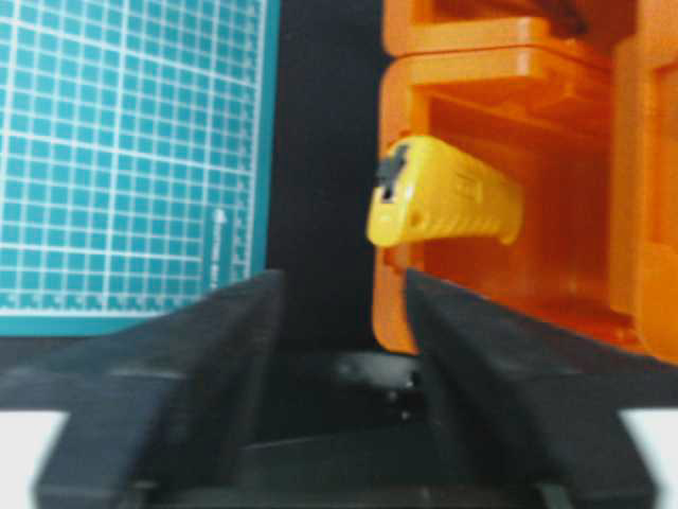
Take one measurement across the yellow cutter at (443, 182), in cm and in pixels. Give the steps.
Actual span ≈ 3.3 cm
Endpoints: (442, 141), (446, 238)
Apparent span = √((446 - 442)² + (238 - 141)²) = 97 px
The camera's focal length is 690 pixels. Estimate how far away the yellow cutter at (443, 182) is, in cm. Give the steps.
Depth = focal length · actual span / apparent span = 690 · 3.3 / 97 = 23.5 cm
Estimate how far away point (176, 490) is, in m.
0.077
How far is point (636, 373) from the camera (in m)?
0.090
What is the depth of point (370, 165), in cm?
43.0
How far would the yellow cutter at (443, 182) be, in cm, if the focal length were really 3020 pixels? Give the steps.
Depth = focal length · actual span / apparent span = 3020 · 3.3 / 97 = 102.7 cm
